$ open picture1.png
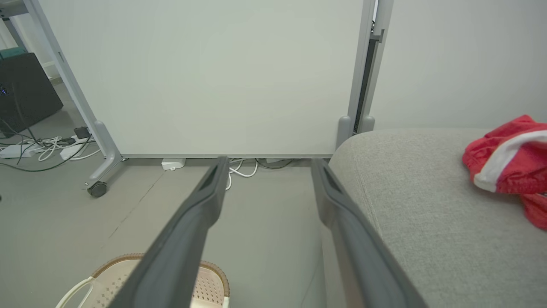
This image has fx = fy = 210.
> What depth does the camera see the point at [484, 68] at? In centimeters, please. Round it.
56 centimetres
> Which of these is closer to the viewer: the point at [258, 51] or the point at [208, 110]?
The point at [258, 51]
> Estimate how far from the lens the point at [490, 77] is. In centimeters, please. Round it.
57 centimetres
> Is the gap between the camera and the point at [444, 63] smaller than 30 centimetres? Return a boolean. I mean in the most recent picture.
False
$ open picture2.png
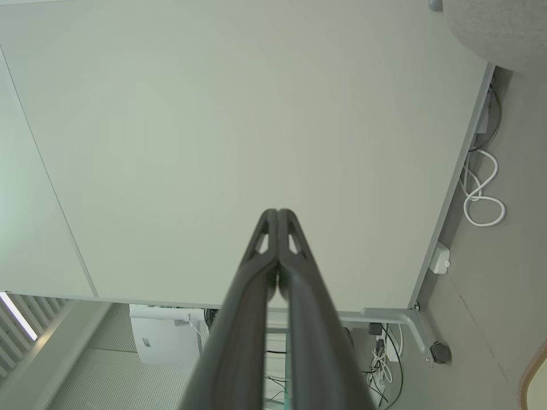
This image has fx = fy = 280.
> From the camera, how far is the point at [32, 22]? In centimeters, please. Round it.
59 centimetres
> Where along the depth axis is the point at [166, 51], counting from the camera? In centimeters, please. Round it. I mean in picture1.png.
64 centimetres
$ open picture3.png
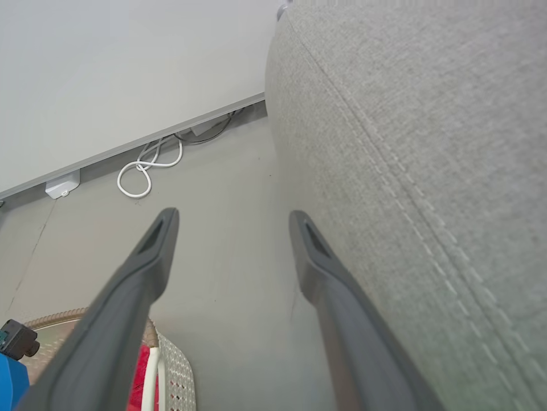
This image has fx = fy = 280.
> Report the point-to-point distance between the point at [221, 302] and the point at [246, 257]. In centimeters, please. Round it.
9 centimetres
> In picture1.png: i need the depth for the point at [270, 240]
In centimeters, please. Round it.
62 centimetres
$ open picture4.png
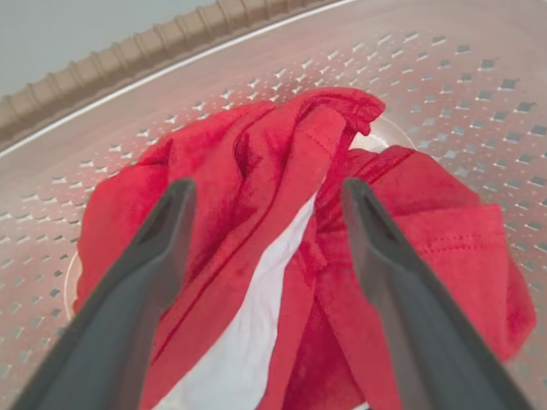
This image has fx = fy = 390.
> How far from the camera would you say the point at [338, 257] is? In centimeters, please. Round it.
18 centimetres
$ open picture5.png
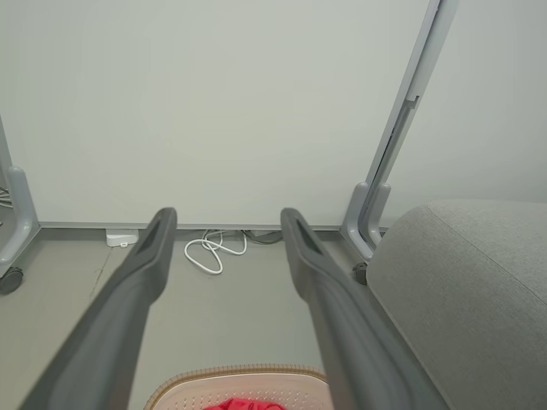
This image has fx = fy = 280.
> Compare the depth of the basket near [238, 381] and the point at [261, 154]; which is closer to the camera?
The basket near [238, 381]
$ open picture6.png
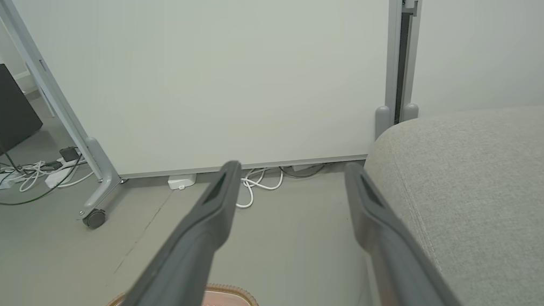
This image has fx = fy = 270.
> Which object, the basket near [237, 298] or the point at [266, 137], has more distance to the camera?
The point at [266, 137]
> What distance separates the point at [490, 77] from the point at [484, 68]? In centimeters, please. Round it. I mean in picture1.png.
4 centimetres
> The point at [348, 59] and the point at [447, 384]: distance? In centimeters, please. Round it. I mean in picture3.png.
16 centimetres
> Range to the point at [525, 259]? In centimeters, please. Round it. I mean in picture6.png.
19 centimetres
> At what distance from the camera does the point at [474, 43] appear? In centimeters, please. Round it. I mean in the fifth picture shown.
71 centimetres
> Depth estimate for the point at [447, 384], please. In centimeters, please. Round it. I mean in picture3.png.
9 centimetres
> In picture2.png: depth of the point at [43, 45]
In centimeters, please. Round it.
62 centimetres
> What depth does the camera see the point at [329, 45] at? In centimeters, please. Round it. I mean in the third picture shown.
19 centimetres
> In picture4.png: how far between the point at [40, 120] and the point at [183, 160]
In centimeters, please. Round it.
6 centimetres
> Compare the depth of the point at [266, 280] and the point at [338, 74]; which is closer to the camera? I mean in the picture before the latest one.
The point at [338, 74]
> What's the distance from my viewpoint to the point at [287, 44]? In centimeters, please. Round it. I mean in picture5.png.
62 centimetres
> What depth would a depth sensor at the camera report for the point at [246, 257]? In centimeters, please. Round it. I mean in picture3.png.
50 centimetres
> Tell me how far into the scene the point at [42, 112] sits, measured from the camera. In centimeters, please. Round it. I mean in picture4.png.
12 centimetres
